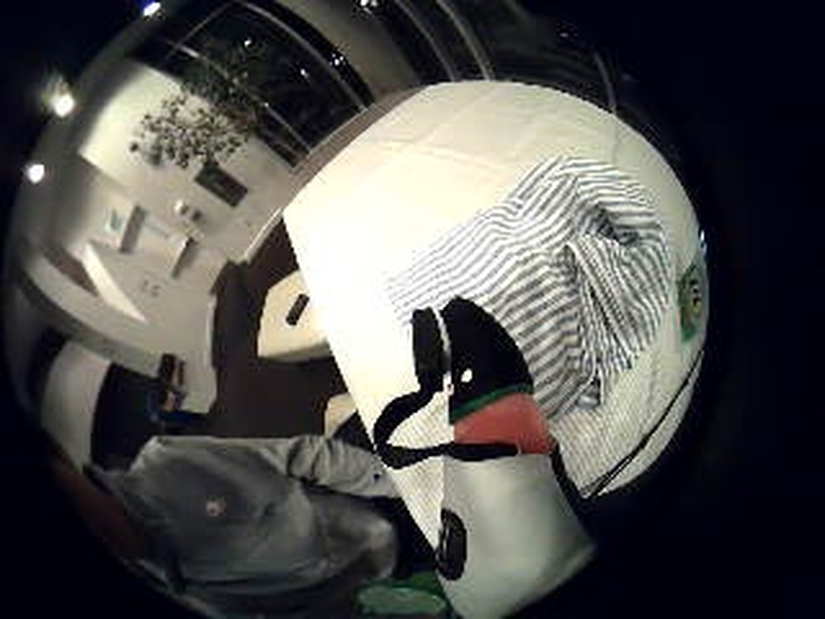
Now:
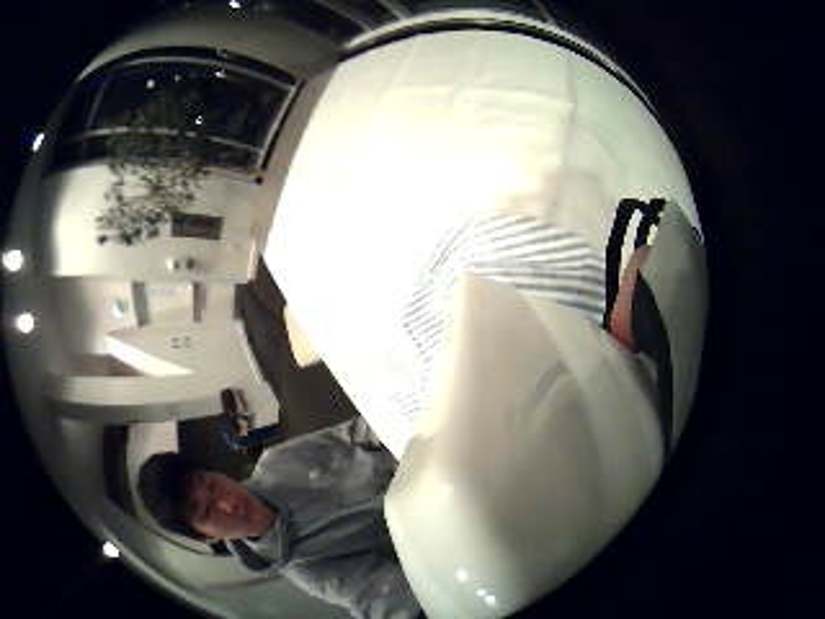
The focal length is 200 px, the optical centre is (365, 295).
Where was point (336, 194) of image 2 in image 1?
[407, 155]
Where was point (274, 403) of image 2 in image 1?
[211, 392]
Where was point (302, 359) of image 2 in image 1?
[268, 350]
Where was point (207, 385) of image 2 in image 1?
[153, 341]
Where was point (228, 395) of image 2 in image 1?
[168, 362]
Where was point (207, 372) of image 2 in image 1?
[159, 329]
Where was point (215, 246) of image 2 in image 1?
[227, 212]
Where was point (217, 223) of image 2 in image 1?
[241, 192]
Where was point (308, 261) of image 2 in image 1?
[346, 206]
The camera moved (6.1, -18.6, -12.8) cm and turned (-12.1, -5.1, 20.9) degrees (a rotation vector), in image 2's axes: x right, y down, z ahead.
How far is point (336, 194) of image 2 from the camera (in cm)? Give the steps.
Same point in image 1: (407, 155)
Lens distortion: too large to triangulate
Depth ≈ 45.3 cm
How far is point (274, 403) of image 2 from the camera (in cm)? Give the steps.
Same point in image 1: (211, 392)
Lens distortion: too large to triangulate
Depth ≈ 221.3 cm
